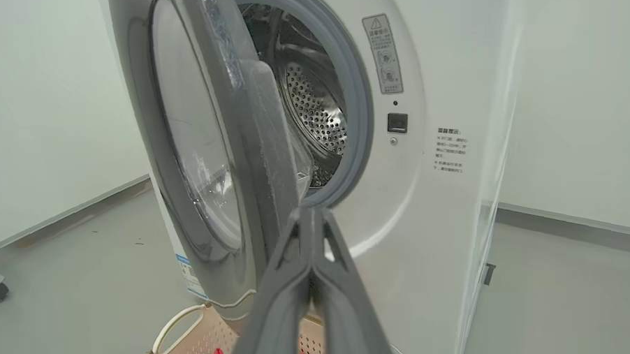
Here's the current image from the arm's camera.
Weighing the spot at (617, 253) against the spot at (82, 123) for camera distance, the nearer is the spot at (617, 253).
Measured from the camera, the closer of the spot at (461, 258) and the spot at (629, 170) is the spot at (461, 258).
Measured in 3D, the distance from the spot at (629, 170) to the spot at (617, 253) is 24.1 cm.
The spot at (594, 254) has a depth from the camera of 91.4 cm.
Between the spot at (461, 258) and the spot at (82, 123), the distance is 145.5 cm.
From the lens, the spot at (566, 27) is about 80.0 cm away.
